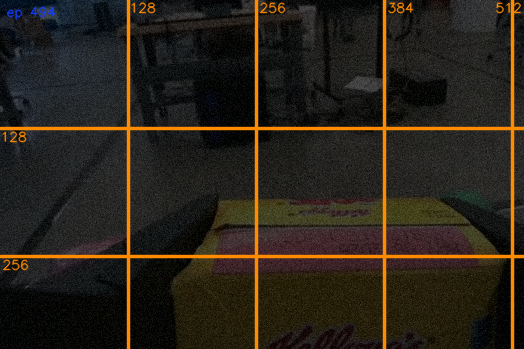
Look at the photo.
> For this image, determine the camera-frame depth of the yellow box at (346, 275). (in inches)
3 in
